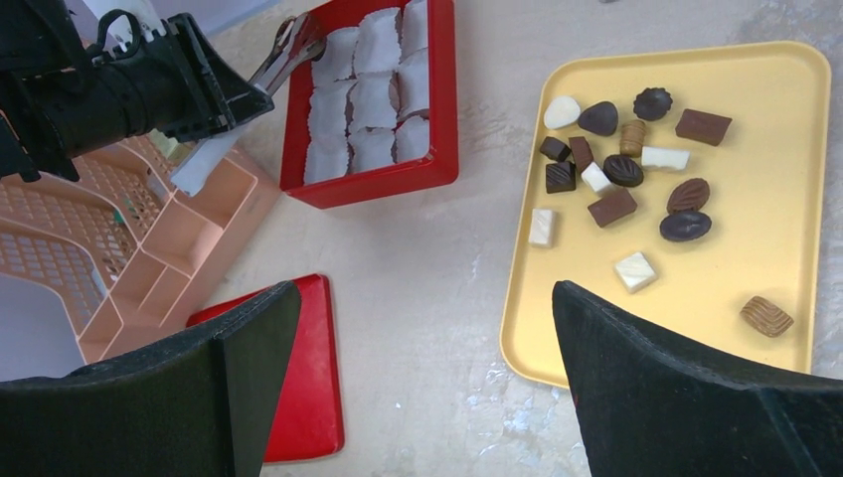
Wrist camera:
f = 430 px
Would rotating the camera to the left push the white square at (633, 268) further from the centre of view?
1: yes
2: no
1
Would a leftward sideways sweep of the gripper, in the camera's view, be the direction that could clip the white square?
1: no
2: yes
1
